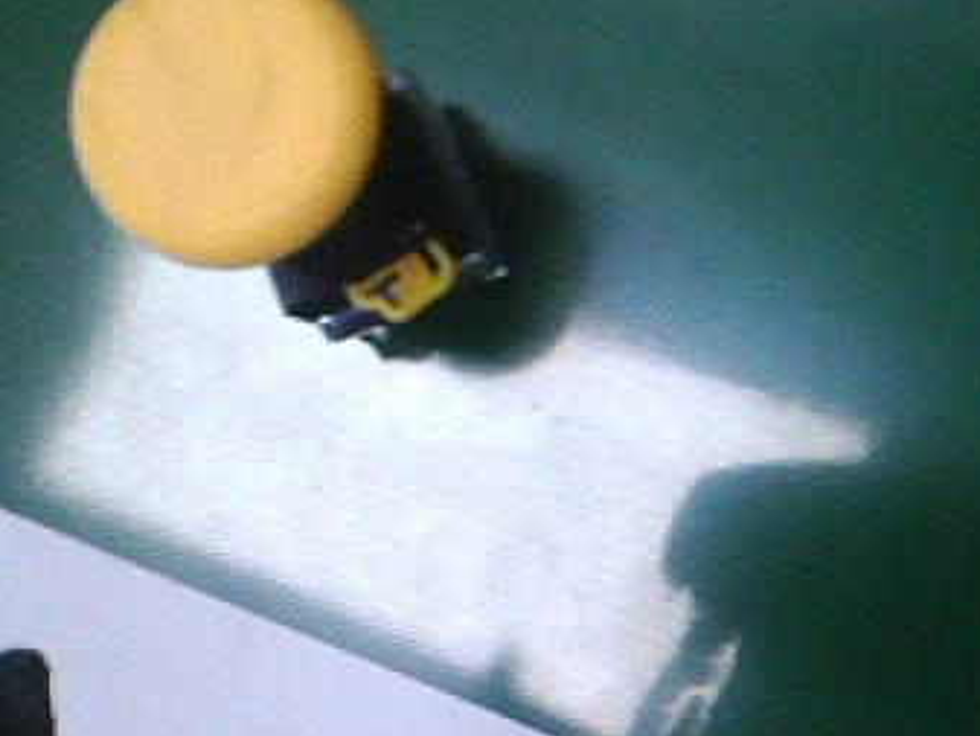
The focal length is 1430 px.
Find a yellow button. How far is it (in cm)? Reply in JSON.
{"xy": [228, 80], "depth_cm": 15.7}
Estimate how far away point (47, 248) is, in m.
0.250
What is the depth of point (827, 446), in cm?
22.4
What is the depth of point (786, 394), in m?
0.226
